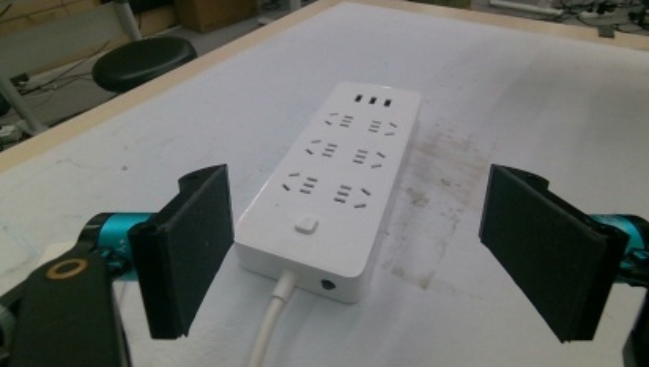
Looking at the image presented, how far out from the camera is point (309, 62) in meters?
0.457

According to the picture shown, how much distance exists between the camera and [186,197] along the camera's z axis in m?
0.081

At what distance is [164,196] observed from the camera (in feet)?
0.915

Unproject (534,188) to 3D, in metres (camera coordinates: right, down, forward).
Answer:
(0.052, 0.001, 0.084)

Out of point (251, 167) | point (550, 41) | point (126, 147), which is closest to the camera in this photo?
point (251, 167)

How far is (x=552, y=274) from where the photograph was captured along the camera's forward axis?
0.249ft

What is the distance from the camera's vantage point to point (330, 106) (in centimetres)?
31.6

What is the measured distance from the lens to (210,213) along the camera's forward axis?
8.9cm

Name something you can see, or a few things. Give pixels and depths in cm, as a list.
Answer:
- switch [306,224]: 21.1 cm

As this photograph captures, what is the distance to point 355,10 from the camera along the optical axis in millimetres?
611

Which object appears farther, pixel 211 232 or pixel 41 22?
pixel 41 22

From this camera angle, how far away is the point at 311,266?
0.192 meters

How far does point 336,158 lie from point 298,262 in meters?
0.095

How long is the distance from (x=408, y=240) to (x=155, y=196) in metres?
0.204

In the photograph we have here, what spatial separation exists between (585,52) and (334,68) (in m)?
0.338

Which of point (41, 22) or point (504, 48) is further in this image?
point (41, 22)

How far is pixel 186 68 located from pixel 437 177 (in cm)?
36.8

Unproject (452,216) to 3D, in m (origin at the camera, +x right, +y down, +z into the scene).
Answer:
(0.095, 0.024, 0.253)
